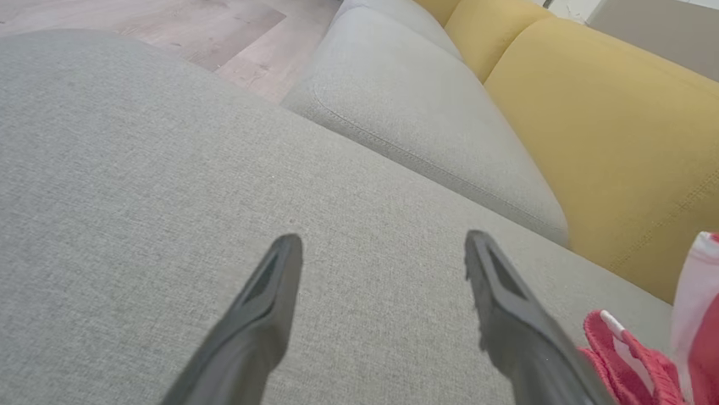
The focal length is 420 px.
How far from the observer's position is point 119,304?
7.87 inches

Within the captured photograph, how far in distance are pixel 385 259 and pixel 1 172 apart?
0.779 feet

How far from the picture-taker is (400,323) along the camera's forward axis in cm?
26.7

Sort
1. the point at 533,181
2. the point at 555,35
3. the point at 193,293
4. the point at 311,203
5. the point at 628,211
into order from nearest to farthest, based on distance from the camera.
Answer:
1. the point at 193,293
2. the point at 311,203
3. the point at 628,211
4. the point at 533,181
5. the point at 555,35

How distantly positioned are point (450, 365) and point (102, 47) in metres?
0.42

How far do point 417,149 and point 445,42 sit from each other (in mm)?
1468

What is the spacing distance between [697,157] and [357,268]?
0.65 metres

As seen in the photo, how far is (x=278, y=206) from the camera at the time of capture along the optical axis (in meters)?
0.31

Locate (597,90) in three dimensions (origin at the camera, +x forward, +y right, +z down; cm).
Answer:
(93.6, 55.5, -26.3)

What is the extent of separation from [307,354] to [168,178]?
0.491 feet

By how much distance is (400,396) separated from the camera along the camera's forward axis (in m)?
0.23

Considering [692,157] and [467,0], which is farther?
[467,0]

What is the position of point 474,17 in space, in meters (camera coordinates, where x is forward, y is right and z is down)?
(2.131, 0.598, -0.963)

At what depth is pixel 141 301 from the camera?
20.6 cm

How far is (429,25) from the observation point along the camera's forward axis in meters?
2.04

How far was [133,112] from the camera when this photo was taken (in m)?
0.33

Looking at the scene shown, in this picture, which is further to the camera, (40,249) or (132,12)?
(132,12)

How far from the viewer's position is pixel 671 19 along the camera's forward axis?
1.27 m

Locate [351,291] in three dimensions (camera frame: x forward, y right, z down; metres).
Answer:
(0.272, -0.005, 0.058)

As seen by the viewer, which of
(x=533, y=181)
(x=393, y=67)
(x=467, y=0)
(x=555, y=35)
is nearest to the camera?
(x=533, y=181)

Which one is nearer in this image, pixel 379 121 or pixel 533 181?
pixel 379 121

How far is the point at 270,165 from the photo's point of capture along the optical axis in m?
0.35

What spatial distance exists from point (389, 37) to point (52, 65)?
941 mm
